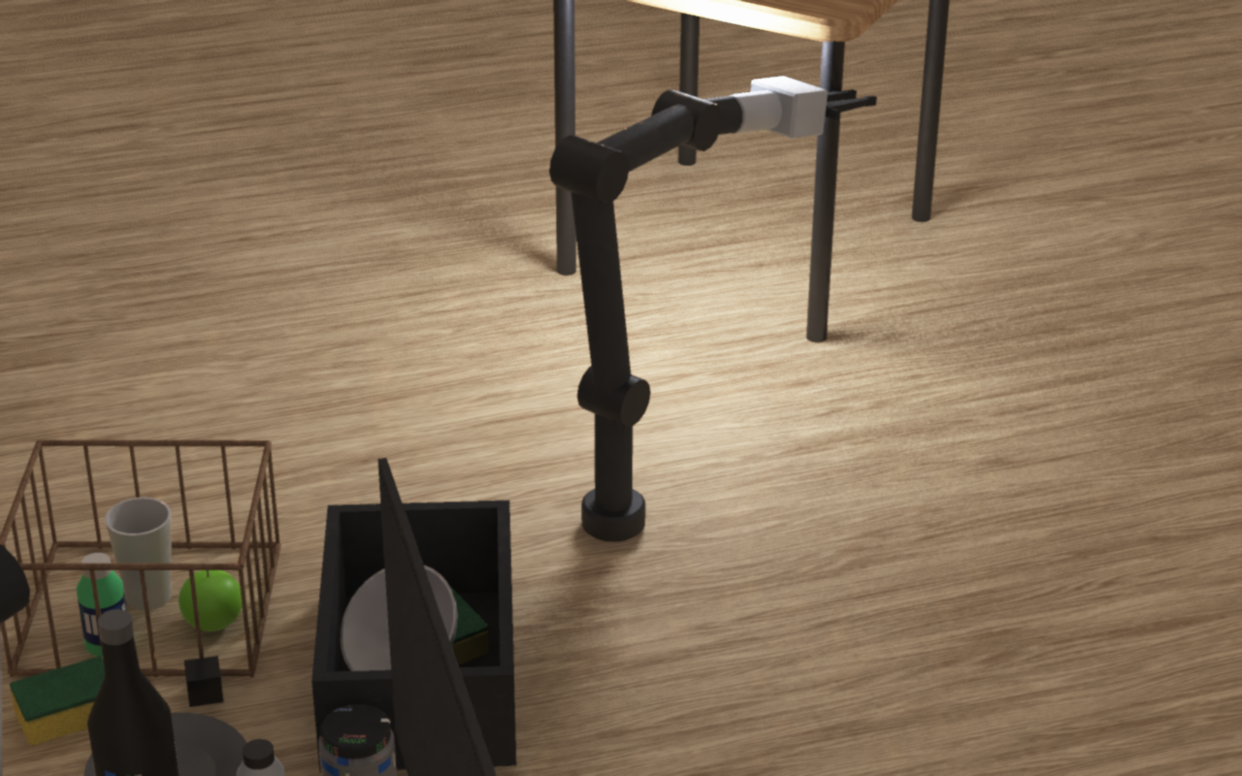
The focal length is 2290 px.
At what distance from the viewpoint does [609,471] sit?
2.62 m

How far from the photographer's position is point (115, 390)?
292.8cm

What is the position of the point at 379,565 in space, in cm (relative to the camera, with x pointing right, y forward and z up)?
(-26.8, 254.2, -19.7)

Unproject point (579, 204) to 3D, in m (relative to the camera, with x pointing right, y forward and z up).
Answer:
(-0.043, 2.401, 0.193)

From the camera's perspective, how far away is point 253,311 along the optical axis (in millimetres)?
3095

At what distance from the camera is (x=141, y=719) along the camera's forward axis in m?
2.08

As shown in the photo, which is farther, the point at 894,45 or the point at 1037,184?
the point at 894,45

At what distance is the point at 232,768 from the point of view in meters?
2.31

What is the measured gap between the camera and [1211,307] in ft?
10.23

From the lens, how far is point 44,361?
2987 millimetres

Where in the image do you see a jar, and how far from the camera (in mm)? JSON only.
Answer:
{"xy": [357, 743], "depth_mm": 2215}

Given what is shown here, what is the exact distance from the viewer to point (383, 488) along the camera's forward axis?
197.3 centimetres

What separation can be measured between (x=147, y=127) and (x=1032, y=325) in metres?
1.42

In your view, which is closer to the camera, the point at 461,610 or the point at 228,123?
the point at 461,610

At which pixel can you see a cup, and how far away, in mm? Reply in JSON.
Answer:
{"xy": [142, 543], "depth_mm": 2486}

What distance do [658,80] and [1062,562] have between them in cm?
137.3

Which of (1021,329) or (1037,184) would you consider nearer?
(1021,329)

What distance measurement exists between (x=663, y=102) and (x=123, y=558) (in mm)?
797

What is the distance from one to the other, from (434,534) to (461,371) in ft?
1.59
